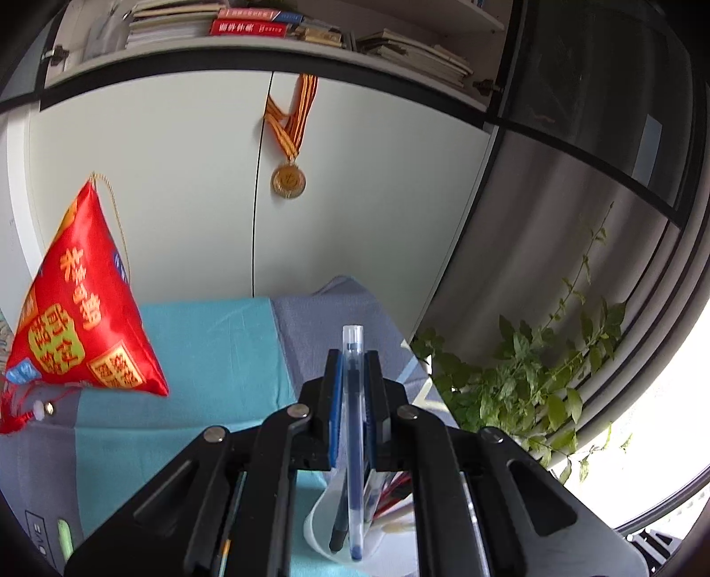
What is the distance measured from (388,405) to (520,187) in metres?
0.72

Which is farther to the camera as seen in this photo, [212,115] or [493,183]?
[493,183]

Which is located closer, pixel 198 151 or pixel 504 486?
pixel 504 486

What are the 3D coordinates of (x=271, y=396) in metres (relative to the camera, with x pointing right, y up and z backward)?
(-0.085, -0.106, -0.248)

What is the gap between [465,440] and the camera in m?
0.07

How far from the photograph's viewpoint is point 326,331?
0.34m

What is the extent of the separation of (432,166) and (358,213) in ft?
0.67

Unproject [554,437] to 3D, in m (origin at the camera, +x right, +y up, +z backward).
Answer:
(0.445, -0.331, -0.422)

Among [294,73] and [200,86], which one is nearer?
[200,86]

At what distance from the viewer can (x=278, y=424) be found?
0.07 metres

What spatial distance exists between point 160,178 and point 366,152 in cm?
38.9

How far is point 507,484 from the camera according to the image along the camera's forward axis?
44mm

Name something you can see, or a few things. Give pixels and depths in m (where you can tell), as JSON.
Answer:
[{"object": "translucent pen cup", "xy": [391, 551]}, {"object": "green marker", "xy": [65, 543]}, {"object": "red pyramid-shaped pouch", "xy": [80, 310]}, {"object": "clear blue gel pen", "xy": [353, 426]}, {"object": "medal", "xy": [289, 179], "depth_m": 0.447}]

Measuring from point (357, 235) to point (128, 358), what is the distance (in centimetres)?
50.9

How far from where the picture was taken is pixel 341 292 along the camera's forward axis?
424 millimetres

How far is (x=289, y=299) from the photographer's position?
370mm

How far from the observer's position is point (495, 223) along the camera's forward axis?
2.207ft

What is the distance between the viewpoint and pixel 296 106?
37.6 centimetres
